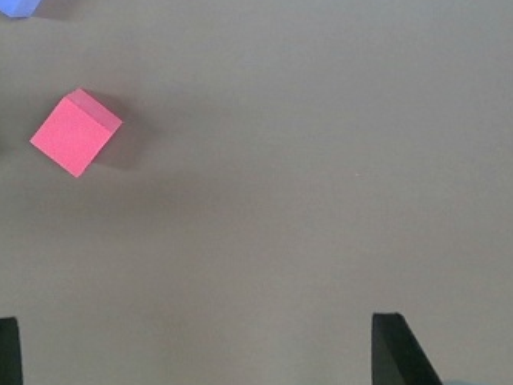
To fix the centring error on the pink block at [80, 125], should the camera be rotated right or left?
left
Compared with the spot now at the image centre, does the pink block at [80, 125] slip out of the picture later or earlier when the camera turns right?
earlier
